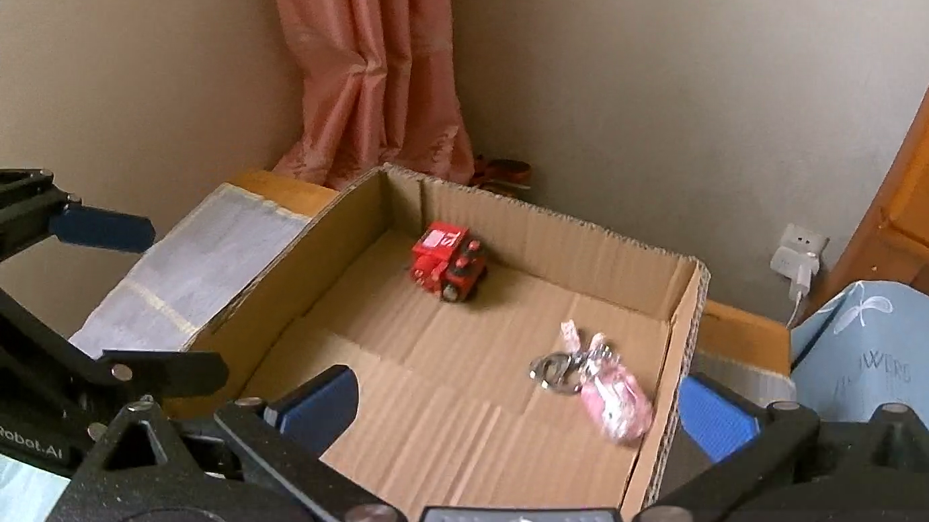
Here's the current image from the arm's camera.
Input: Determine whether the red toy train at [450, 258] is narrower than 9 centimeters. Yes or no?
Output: yes
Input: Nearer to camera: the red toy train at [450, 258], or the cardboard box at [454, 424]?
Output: cardboard box
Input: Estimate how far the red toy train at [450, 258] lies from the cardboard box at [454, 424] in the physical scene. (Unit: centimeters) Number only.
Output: 11.7
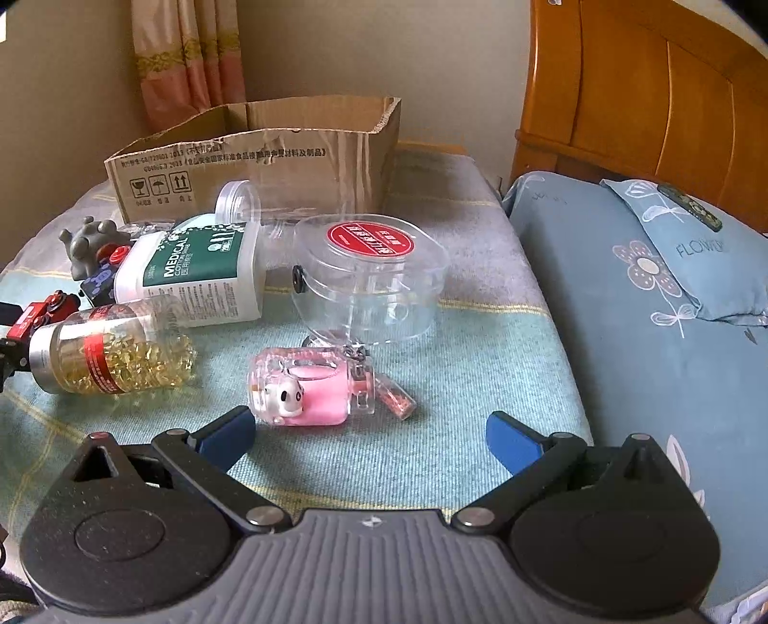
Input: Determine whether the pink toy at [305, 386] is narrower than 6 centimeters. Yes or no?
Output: yes
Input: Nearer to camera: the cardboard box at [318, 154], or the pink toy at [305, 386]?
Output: pink toy
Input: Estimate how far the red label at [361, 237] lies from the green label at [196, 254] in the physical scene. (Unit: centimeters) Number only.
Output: 8.9
